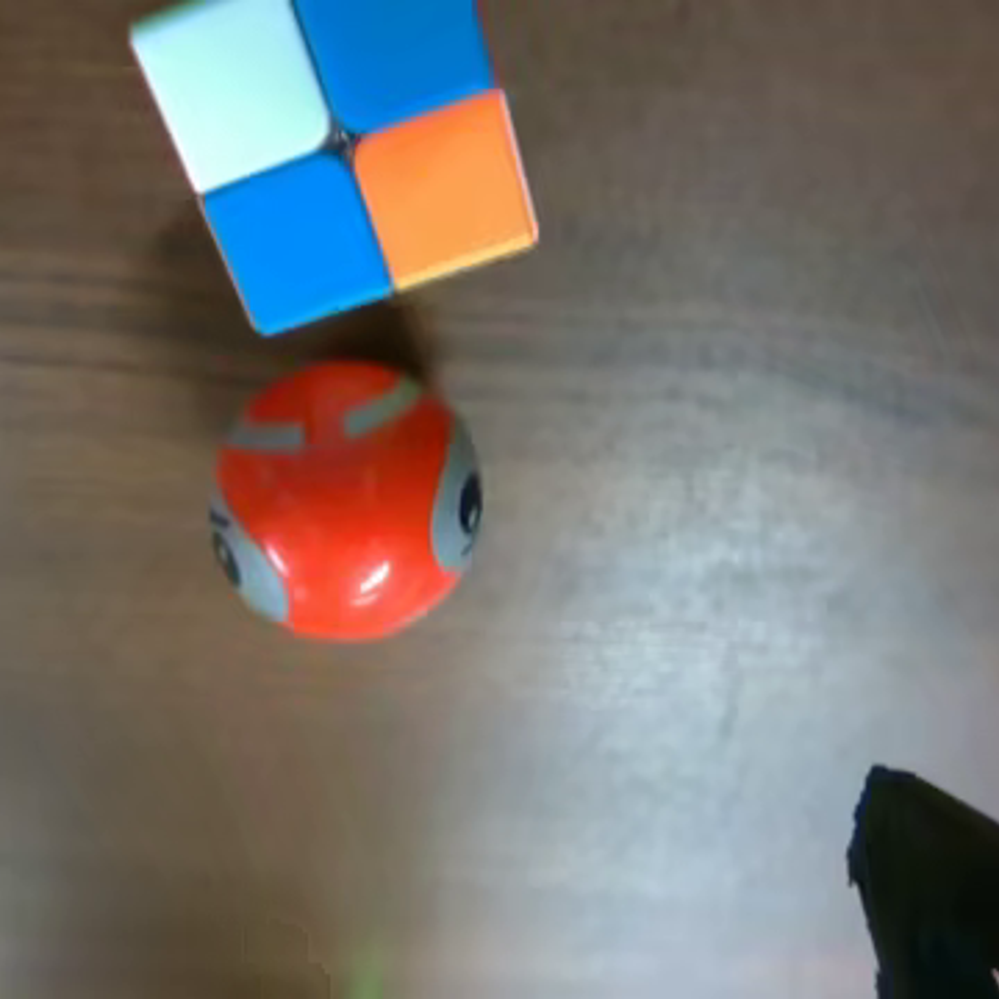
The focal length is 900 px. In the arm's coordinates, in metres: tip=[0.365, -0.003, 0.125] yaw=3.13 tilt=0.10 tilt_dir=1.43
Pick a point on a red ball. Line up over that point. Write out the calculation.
Red ball: pixel (348, 473)
Going straight down, the gripper lands at: (383, 448)
Error right in the image ≈ -0.007 m
Error up in the image ≈ -0.004 m
Image right, in the arm's axes = (cos(yaw), sin(yaw)) = (cos(3.13), sin(3.13)) = (-1.000, 0.012)
Image up, in the arm's axes = (-sin(yaw), cos(yaw)) = (-0.012, -1.000)
Move = error right × image right + error up × image up = -0.007 × (-1.000, 0.012) + (-0.004) × (-0.012, -1.000) = (0.007, 0.004) m
Goal = tip + move = (0.365, -0.003) + (0.007, 0.004) = (0.372, 0.001) m
Distance to move = √(0.007² + 0.004²) = 0.008 m
Lined up before moving (within 0.02 m)? 0.008 < 0.02, so yes
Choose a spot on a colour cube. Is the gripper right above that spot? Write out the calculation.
Colour cube: pixel (331, 98)
Going straight down, the gripper lands at: (383, 448)
Error right in the image ≈ -0.009 m
Error up in the image ≈ 0.062 m
Image right, in the arm's axes = (cos(yaw), sin(yaw)) = (cos(3.13), sin(3.13)) = (-1.000, 0.012)
Image up, in the arm's axes = (-sin(yaw), cos(yaw)) = (-0.012, -1.000)
Move = error right × image right + error up × image up = -0.009 × (-1.000, 0.012) + 0.062 × (-0.012, -1.000) = (0.008, -0.062) m
Goal = tip + move = (0.365, -0.003) + (0.008, -0.062) = (0.373, -0.065) m
Distance to move = √(0.008² + (-0.062)²) = 0.063 m
Lined up (within 0.02 m)? 0.063 ≥ 0.02, so no
